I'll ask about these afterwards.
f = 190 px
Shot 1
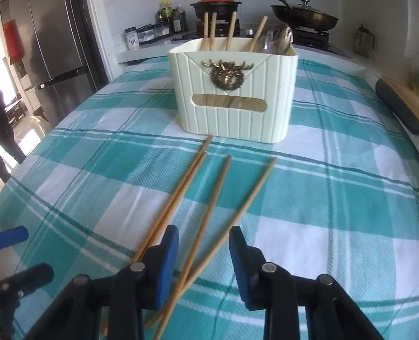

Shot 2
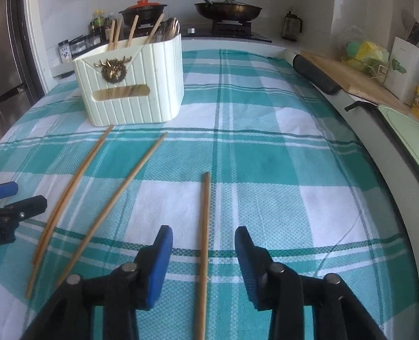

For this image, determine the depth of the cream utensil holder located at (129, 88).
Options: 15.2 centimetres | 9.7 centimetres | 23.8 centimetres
23.8 centimetres
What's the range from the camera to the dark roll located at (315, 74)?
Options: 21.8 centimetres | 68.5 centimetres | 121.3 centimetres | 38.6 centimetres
38.6 centimetres
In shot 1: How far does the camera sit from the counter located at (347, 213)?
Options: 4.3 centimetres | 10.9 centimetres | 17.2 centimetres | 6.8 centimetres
17.2 centimetres
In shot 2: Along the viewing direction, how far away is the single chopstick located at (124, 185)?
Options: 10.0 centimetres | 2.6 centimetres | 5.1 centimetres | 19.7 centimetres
19.7 centimetres
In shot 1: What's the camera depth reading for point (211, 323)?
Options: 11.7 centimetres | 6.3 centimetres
11.7 centimetres
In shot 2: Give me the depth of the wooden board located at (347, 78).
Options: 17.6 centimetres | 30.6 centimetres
30.6 centimetres
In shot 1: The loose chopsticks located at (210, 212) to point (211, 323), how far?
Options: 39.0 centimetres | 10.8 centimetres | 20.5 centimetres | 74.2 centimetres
10.8 centimetres
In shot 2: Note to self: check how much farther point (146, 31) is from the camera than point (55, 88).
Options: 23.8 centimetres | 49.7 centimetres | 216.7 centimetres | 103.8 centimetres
23.8 centimetres
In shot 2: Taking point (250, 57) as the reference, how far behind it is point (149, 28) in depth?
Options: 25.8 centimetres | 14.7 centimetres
14.7 centimetres
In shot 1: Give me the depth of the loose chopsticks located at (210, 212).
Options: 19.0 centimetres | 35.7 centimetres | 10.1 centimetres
19.0 centimetres
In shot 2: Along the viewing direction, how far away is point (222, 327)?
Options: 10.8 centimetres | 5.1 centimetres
10.8 centimetres
